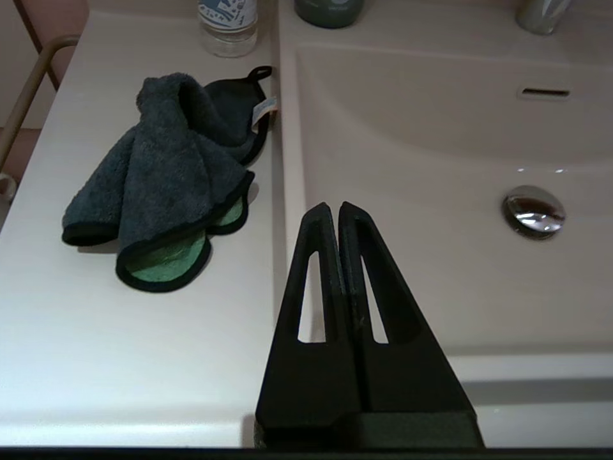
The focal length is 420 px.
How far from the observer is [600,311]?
0.394 m

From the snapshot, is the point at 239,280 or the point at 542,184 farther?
the point at 542,184

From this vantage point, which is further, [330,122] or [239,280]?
[330,122]

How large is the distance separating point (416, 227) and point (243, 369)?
0.772 feet

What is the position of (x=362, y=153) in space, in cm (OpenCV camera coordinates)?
(6.5, -9.0, 49.0)

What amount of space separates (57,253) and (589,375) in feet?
1.292

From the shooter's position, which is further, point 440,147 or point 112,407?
point 440,147

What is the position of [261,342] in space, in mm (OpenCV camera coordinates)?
(-34, 85, 311)

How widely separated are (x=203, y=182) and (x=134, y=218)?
0.196ft

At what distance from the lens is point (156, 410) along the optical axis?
0.274 meters

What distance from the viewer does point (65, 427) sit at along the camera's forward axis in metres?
0.259

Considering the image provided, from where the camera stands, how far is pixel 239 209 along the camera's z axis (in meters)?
0.367

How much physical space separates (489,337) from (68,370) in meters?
0.337

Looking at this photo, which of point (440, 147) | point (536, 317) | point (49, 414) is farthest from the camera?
point (440, 147)

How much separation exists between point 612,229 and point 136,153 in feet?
1.592

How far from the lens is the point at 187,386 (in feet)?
0.939

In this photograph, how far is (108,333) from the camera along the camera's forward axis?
30.4 centimetres

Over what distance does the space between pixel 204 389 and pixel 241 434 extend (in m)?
0.041

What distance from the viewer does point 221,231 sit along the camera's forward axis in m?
0.361

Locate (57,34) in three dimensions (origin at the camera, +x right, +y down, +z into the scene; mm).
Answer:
(-336, -263, 552)

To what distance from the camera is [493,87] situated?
475 mm

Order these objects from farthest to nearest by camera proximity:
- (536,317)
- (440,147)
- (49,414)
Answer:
(440,147) > (536,317) > (49,414)

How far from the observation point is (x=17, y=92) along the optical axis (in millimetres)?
611
